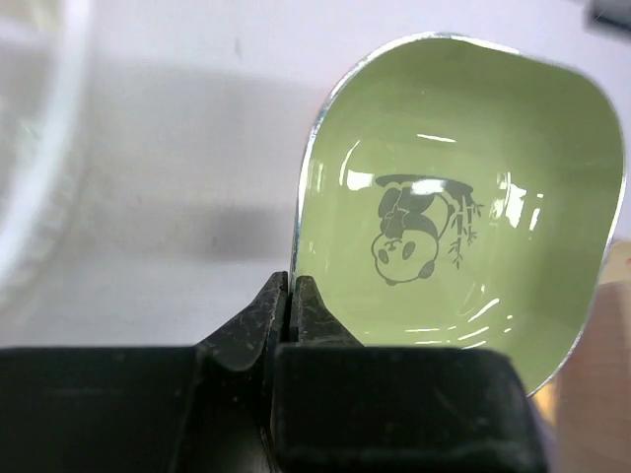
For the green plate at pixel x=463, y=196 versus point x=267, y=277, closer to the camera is the green plate at pixel x=463, y=196.
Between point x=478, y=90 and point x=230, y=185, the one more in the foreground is point x=478, y=90.
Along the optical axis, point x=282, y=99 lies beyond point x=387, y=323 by 17.5 centimeters.
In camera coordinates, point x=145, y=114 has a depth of 32.7 centimeters.
